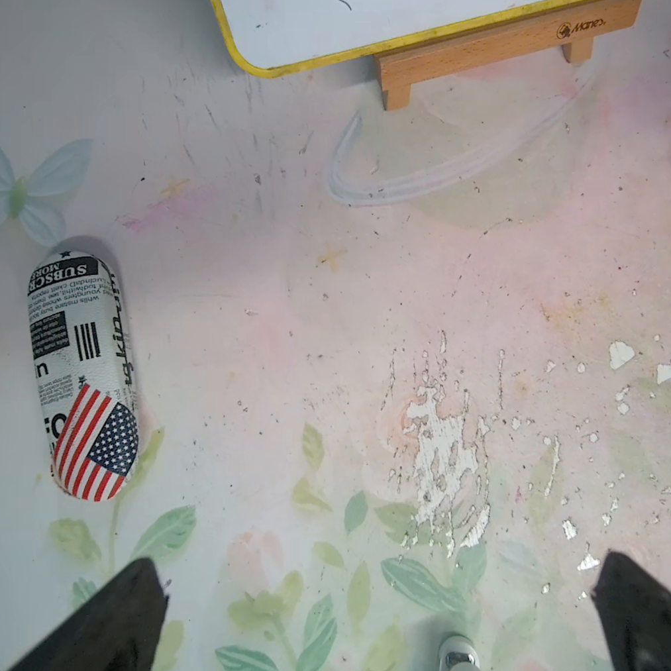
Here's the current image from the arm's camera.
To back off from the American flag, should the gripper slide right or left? Right.
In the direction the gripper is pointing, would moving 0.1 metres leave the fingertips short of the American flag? Yes.
